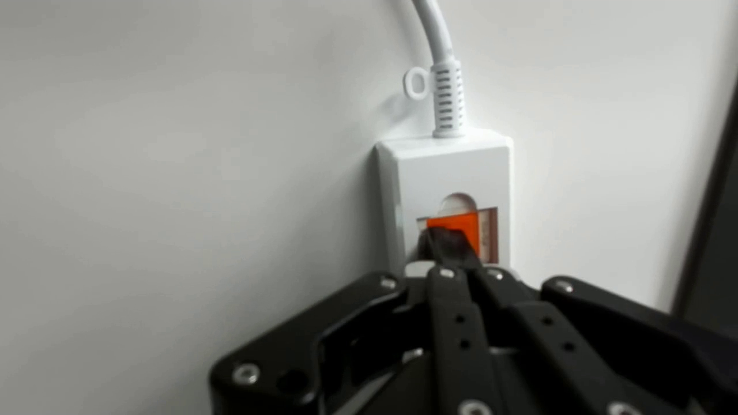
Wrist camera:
Prompt: The surface at 505,102 is how far from the camera, in inches? Digits only.
Response: 7.5

Prompt: Could you estimate how far the surface at 494,249 is from the camera, in inches? Digits only.
Response: 6.7

Prompt: Is the surface at 209,395 nearer the camera than the surface at 251,127, or is it the reverse?
Response: surface at 209,395

Prompt: Could you estimate how far the surface at 104,151 is from the camera, in inches? Digits only.
Response: 6.8

Prompt: How far away from the viewer does the surface at 521,173 sit, in inches? Digits only.
Response: 8.0

Prompt: In the actual world, the surface at 505,102 is how far from the surface at 209,395, in inches? Digits only.
Response: 6.5

Prompt: Please verify whether the lens is less than 17 inches from the surface at 569,89. Write 1 for yes and 0 for no.
Response: 1

Prompt: Roughly how far is the surface at 104,151 from the surface at 251,127 in the actual scene, in inches? Digits only.
Response: 2.3

